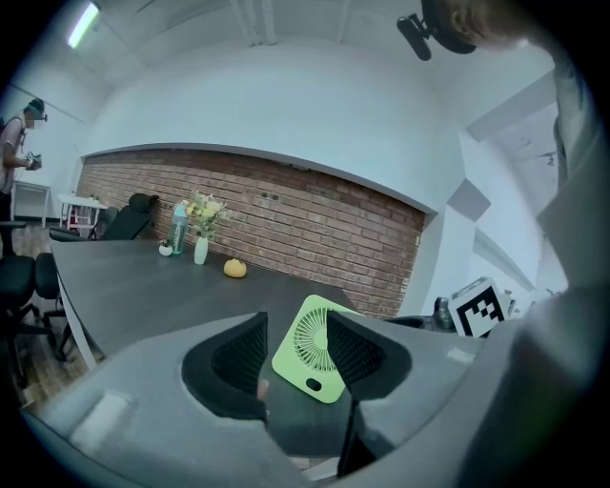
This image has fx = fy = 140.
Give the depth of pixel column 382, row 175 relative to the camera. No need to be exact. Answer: approx. 76 cm
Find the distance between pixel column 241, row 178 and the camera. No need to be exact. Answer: approx. 88 cm
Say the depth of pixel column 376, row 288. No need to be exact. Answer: approx. 92 cm
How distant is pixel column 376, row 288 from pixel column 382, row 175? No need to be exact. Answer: approx. 74 cm
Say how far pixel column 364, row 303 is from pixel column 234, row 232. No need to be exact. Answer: approx. 101 cm
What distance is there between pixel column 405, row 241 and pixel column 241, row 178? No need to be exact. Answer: approx. 123 cm
